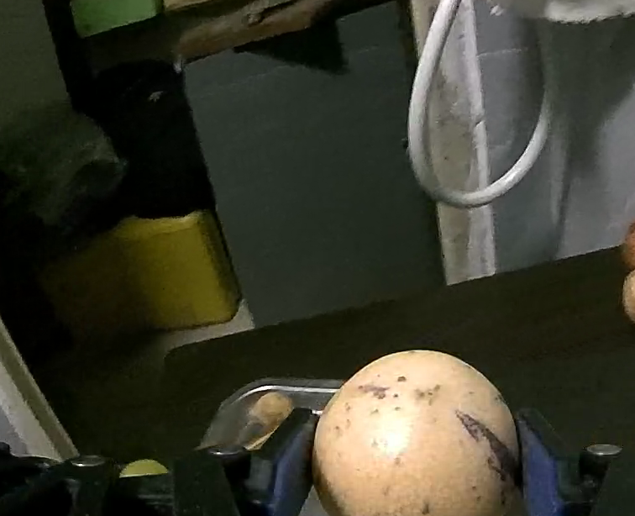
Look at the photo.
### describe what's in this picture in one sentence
a gripper holds a round, beige, speckled object over a dark table with a metal tray on it, with a yellow container and a looped white cable or hose in the background.

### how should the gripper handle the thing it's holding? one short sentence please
hold it from both sides with a gentle, steady grip so it doesn't get squashed or roll out.

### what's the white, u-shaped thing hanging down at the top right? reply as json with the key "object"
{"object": "cable or hose"}

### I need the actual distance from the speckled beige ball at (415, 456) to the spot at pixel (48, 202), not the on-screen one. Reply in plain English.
67.9 inches or so.

